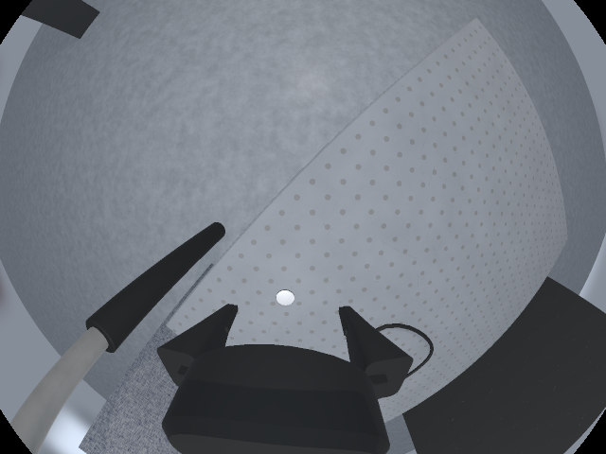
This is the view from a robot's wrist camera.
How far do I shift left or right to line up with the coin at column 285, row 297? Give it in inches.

left by 0.4

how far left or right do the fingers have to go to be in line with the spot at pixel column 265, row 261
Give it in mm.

left by 33

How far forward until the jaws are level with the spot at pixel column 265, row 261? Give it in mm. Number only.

110

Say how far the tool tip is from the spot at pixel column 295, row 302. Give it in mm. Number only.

131

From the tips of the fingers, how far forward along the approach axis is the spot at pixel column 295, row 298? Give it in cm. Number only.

11.0

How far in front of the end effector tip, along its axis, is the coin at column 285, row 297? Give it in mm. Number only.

108

